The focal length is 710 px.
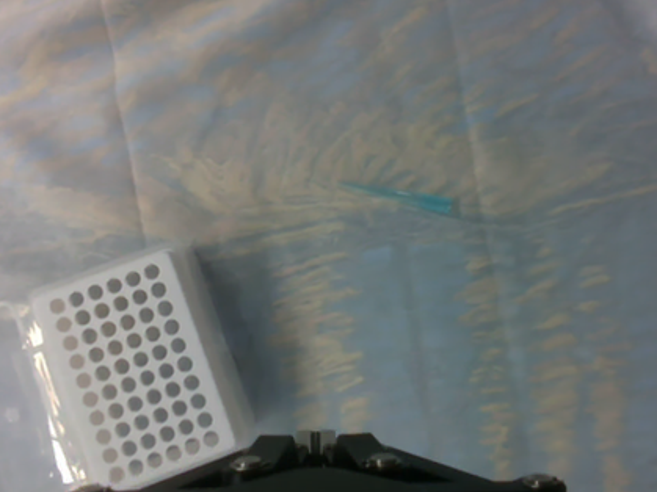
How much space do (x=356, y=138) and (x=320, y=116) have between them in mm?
26

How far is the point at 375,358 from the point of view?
17.02 inches

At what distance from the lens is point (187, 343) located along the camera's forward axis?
1.234 feet

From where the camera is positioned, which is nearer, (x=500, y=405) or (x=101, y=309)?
(x=101, y=309)

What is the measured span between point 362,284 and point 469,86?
13.8cm

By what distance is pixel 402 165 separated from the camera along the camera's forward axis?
435mm

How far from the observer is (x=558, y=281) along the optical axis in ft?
1.420

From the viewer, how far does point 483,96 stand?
436 mm

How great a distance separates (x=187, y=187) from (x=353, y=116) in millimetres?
111

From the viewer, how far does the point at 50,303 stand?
38.1cm

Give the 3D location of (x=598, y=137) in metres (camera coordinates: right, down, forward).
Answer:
(0.165, -0.067, 0.435)

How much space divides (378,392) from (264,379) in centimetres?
7.0

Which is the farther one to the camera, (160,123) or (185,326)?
(160,123)

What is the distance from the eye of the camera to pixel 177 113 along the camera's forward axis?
1.429ft

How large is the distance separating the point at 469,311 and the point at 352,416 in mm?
96

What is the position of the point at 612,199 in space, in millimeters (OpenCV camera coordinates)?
(173, -28, 434)

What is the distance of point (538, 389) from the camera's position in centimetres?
43.1

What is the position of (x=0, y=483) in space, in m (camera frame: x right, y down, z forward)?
(-0.197, 0.143, 0.428)

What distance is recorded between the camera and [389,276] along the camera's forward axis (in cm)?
43.4

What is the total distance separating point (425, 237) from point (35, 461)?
27.2 cm

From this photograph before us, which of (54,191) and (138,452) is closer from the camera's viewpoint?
(138,452)
